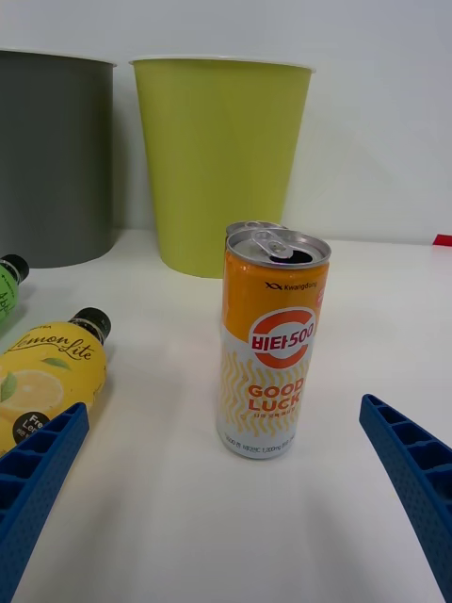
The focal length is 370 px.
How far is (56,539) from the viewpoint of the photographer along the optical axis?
182 millimetres

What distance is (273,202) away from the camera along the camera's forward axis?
43.5 cm

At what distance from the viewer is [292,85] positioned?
362 millimetres

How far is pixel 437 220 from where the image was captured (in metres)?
0.588

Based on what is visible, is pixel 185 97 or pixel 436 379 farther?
pixel 185 97

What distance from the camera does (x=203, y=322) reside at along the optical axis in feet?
1.203

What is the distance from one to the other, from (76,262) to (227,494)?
36.2 centimetres

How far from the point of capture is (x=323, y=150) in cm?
53.9

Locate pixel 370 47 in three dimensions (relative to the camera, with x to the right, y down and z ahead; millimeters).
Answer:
(189, -331, 474)

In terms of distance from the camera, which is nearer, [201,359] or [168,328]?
[201,359]

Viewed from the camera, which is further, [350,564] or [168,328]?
[168,328]

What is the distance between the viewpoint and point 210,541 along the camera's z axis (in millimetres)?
185

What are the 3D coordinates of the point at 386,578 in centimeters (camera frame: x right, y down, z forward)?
(7.7, 13.2, 17.4)

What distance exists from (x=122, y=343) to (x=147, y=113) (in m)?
0.245

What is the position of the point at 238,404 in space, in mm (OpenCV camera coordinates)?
(8, 58, 208)

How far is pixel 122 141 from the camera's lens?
535mm

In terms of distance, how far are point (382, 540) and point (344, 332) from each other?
20.1 centimetres

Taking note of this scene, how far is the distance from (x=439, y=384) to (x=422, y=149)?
1.285 ft

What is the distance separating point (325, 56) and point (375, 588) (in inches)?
21.85

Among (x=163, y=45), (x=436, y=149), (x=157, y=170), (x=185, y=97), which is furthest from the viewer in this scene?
(x=436, y=149)

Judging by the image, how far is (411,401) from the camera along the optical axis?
281mm

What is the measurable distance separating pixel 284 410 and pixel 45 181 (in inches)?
14.31

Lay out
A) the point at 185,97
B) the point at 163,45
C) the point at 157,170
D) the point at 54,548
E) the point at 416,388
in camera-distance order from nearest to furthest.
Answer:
the point at 54,548
the point at 416,388
the point at 185,97
the point at 157,170
the point at 163,45
